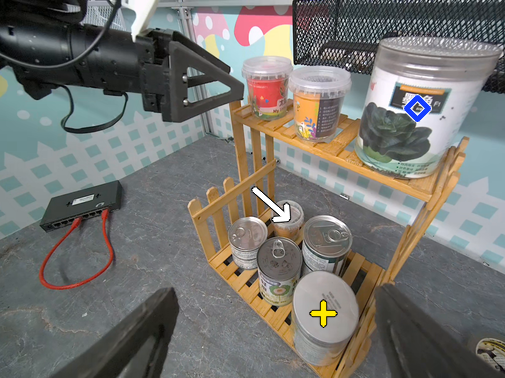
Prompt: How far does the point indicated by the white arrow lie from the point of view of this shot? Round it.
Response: The point indicated by the white arrow sits about 0.44 m away.

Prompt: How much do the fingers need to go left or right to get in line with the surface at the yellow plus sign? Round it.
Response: From here, 0.06 m right.

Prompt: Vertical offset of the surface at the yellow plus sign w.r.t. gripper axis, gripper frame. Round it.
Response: Just 0.17 m down.

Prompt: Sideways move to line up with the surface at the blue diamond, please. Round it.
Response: It comes to 0.11 m right.

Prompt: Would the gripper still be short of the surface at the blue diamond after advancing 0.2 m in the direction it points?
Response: No.

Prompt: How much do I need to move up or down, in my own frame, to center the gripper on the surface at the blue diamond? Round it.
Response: About 0.06 m up.

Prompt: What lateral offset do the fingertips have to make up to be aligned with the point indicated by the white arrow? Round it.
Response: About 0.02 m right.

